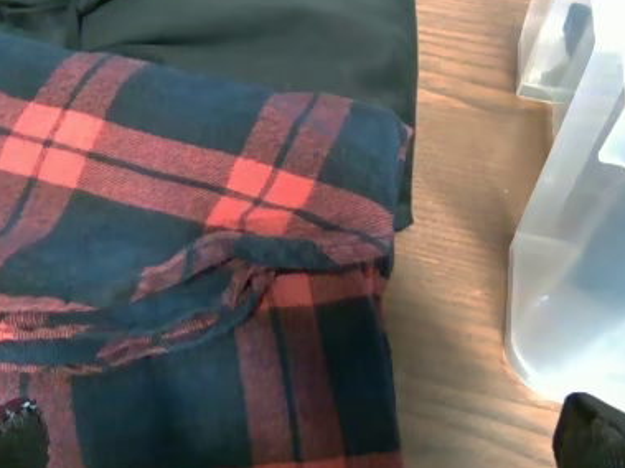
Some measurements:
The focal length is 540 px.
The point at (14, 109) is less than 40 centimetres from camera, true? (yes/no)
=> yes
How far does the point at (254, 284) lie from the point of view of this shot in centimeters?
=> 17.2 centimetres
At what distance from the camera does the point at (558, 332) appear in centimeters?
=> 17.1 centimetres
